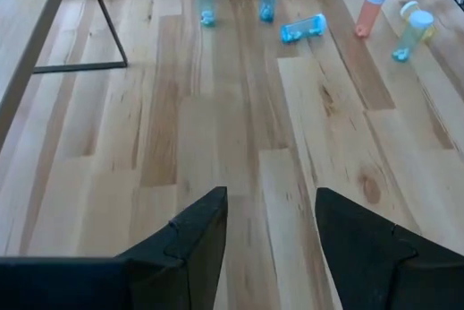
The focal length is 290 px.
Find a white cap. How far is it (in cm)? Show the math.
Location: (420, 18)
Opposite edges: (409, 19), (433, 19)
Span in the image = 433 - 409 = 24 px
Actual span ≈ 2.7 cm
Distance = focal length · actual span / span in the image = 290 · 2.7 / 24 = 32.6 cm
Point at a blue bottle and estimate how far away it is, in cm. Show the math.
Location: (311, 27)
Opposite edges: (281, 37), (326, 22)
Span in the image = √((326 - 281)² + (37 - 22)²) = 47 px
Actual span ≈ 6.7 cm
Distance = focal length · actual span / span in the image = 290 · 6.7 / 47 = 41.3 cm
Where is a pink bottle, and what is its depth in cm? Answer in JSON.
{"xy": [365, 24], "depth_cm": 40.5}
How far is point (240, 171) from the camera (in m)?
0.303
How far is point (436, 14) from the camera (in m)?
0.451
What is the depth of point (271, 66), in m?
0.385
